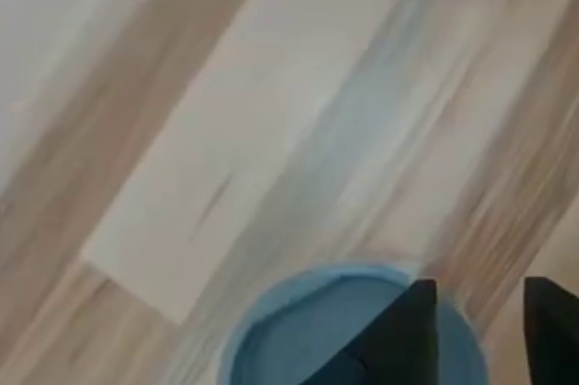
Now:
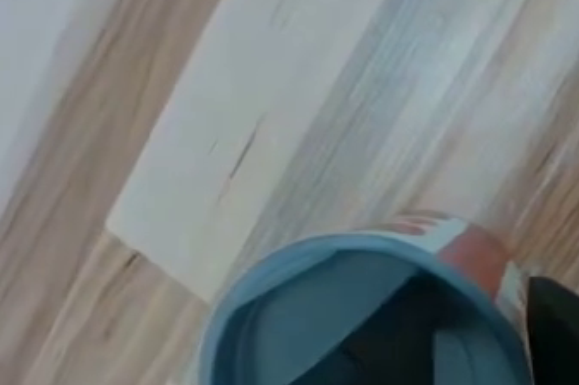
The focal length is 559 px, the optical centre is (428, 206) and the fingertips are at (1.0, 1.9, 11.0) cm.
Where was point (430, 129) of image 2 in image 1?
[385, 177]
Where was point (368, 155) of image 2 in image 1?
[331, 198]
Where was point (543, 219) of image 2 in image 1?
[476, 250]
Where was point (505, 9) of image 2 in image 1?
[448, 84]
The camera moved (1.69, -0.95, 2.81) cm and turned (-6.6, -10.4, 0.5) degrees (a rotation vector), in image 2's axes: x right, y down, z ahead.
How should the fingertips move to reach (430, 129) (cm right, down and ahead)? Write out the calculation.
Match in image 1: (385, 177)
Lens distortion: small
Without the rotation = (385, 177) rotated by (6.6, 10.4, -0.5) degrees = (486, 111)
Shift in x = 486 - 430 = 56 px
Pixels from centre = 486 - 428 = 58 px
Depth = (focal length * move right - pixels from centre * move ahead) / shift = (559 * 1.69 - 58 * 2.81) / 56 = (944.71 - 162.98) / 56 = 781.73 / 56 = 14.0 cm
Right of the camera = (x - centre x) * depth / focal length = (430 - 428) * 14.0 / 559 = 0.1 cm
Down from the camera = (y - centre y) * depth / focal length = (129 - 206) * 14.0 / 559 = -1.9 cm
Offset = (right, down, depth) - fingertips = (0.1, -1.9, 14.0) - (1.0, 1.9, 11.0) = (-0.9, -3.8, 3.0) cm
Is that point where the fingertips would close? no
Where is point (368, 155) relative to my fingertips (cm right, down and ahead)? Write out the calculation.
Match in image 1: (331, 198)
Lens distortion: small
Without the rotation = (331, 198) rotated by (6.6, 10.4, -0.5) degrees = (433, 134)
Shift in x = 433 - 368 = 65 px
Pixels from centre = 433 - 428 = 5 px
Depth = (focal length * move right - pixels from centre * move ahead) / shift = (559 * 1.69 - 5 * 2.81) / 65 = (944.71 - 14.05) / 65 = 930.66 / 65 = 14.3 cm
Right of the camera = (x - centre x) * depth / focal length = (368 - 428) * 14.3 / 559 = -1.5 cm
Down from the camera = (y - centre y) * depth / focal length = (155 - 206) * 14.3 / 559 = -1.3 cm
Offset = (right, down, depth) - fingertips = (-1.5, -1.3, 14.3) - (1.0, 1.9, 11.0) = (-2.5, -3.2, 3.3) cm
Is that point where the fingertips would close? no
